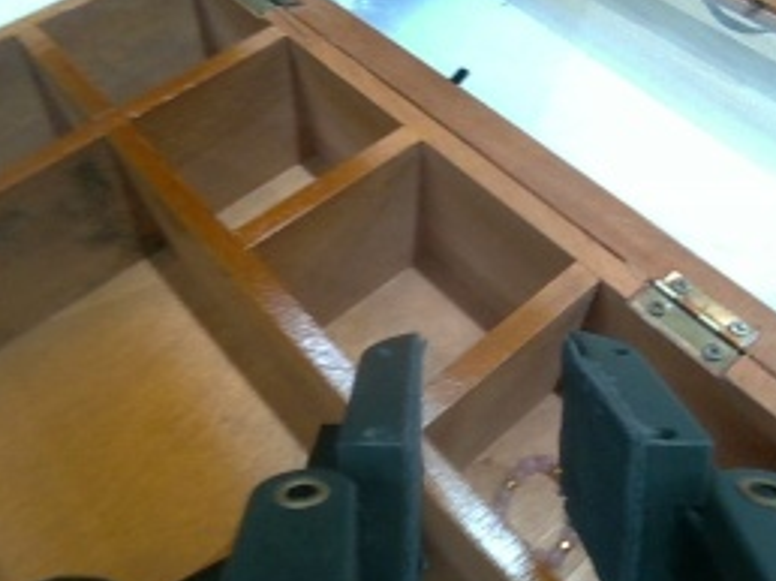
The brass hinge at (x=678, y=308) — real length (centimeters)? Leave out the unit.
=> 2.5
I want to know how far the wooden box is from the camera. Give it in centimeters. Leave out the unit.
=> 16.7
